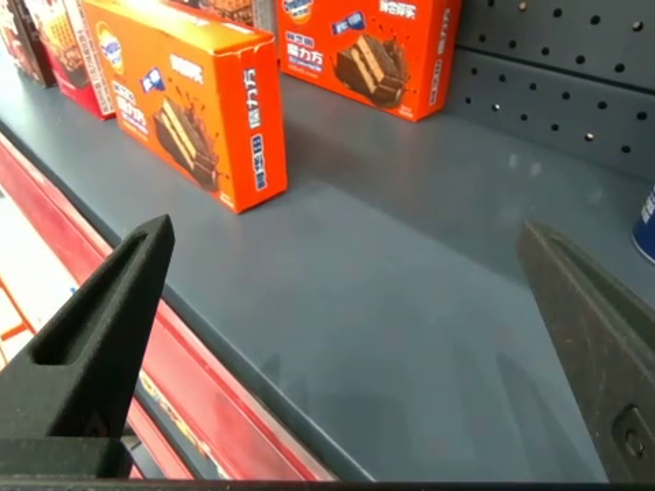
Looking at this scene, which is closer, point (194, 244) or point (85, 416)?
point (85, 416)

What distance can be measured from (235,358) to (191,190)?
149 mm

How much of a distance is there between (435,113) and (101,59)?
293 millimetres

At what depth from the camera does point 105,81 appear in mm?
352

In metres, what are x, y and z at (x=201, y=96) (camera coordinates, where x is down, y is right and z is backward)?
(-0.087, -0.074, -0.261)

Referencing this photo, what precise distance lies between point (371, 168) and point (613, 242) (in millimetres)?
172

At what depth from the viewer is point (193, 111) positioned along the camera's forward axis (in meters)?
0.276

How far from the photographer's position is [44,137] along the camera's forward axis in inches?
14.54

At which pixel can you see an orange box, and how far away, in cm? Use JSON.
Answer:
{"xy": [188, 102], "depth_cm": 27.4}

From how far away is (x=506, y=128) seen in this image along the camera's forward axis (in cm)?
40.3

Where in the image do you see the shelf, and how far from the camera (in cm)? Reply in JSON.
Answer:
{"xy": [427, 314], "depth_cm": 24.7}

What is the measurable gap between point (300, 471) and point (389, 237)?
154mm

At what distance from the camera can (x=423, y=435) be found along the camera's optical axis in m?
0.197

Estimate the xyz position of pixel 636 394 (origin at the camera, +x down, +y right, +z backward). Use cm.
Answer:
(2.7, 5.5, -8.1)

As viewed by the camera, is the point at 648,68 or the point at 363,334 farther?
the point at 648,68

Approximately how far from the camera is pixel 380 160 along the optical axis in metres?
0.362

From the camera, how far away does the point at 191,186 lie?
324mm

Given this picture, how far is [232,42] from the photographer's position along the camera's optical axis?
9.48 inches

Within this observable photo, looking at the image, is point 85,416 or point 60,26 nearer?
point 85,416
